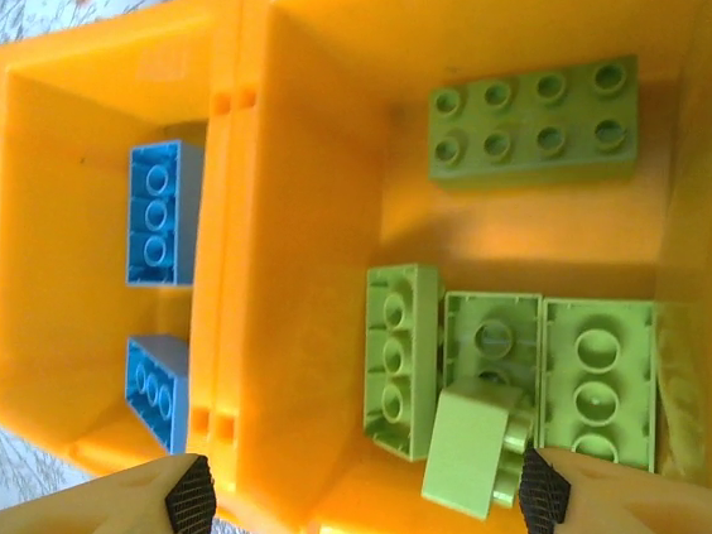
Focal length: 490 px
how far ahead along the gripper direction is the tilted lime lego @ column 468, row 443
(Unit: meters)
~0.034 m.
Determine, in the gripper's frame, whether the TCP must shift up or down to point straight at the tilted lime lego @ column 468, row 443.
Down.
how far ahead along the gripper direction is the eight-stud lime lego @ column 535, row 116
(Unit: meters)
~0.089 m.
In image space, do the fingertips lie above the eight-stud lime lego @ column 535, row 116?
No.
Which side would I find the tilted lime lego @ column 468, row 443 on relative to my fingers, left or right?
Right.
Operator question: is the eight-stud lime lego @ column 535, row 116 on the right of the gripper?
Yes.
